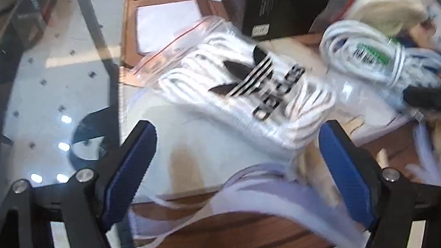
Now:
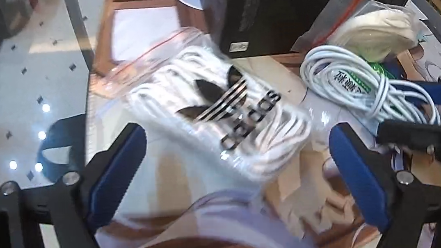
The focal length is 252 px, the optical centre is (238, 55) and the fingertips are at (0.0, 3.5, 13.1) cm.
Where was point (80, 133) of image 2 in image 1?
[110, 125]
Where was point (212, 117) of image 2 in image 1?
[242, 92]
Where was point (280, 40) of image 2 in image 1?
[298, 22]
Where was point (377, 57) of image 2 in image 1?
[391, 32]
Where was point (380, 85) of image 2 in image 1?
[397, 55]
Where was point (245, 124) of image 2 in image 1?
[273, 96]
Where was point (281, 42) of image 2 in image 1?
[299, 24]
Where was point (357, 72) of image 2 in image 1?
[374, 46]
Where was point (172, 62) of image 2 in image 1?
[199, 48]
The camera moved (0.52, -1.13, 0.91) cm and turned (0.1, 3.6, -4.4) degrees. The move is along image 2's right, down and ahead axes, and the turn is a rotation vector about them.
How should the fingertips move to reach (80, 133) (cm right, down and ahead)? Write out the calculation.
In image 1: (110, 125)
Lens distortion: too large to triangulate
Depth: about 12.5 cm
Right of the camera: about -9.5 cm
Down from the camera: about 4.7 cm
From the fingertips = (right, down, depth) - fingertips = (-9.5, 4.7, 12.5) - (0.0, 3.5, 13.1) = (-9.5, 1.2, -0.6) cm
If I closed now, would that point be between the fingertips? no
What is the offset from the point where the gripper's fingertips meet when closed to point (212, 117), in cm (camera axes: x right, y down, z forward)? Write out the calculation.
In image 1: (242, 92)
Lens distortion: small
Corrected for the turn = (242, 92) rotated by (-0.1, -3.6, 4.4) degrees = (223, 92)
Disparity in y = 92 - 117 = -25 px
Pixels from centre = 92 - 55 = 37 px
Depth = (focal length * move down - pixels from centre * move ahead) / disparity = (252 * (-1.13) - 37 * 0.91) / (-25) = (-284.76 - 33.67) / (-25) = -318.43 / (-25) = 12.7 cm
Right of the camera = (x - centre x) * depth / focal length = (212 - 238) * 12.7 / 252 = -1.3 cm
Down from the camera = (y - centre y) * depth / focal length = (117 - 55) * 12.7 / 252 = 3.1 cm
From the fingertips = (right, down, depth) - fingertips = (-1.3, 3.1, 12.7) - (0.0, 3.5, 13.1) = (-1.3, -0.4, -0.4) cm
If I closed now, would that point be between the fingertips? yes
